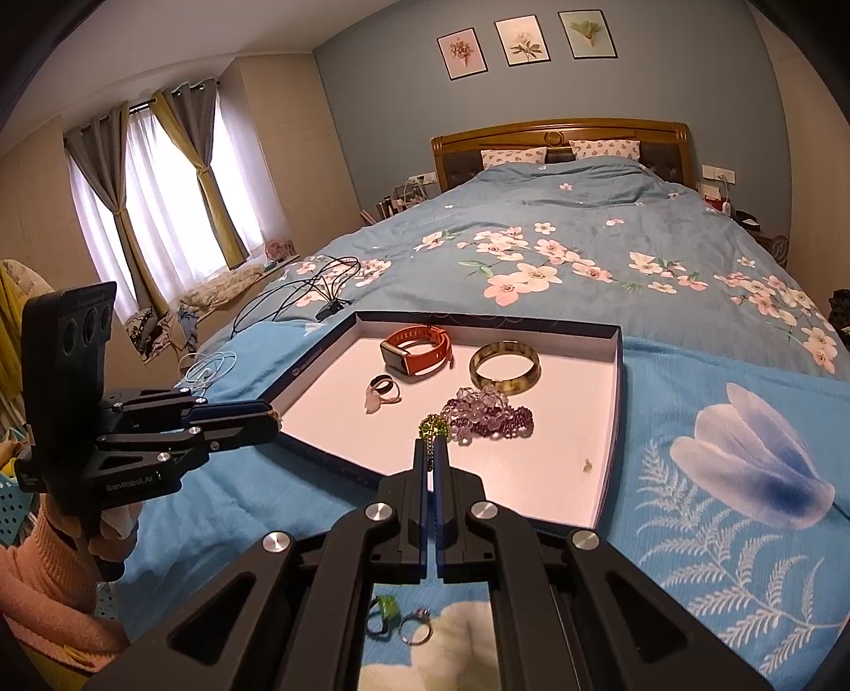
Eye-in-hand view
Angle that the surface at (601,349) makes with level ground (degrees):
63
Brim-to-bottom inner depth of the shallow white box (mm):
23
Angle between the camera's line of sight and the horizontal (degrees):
32
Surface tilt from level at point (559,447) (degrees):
0
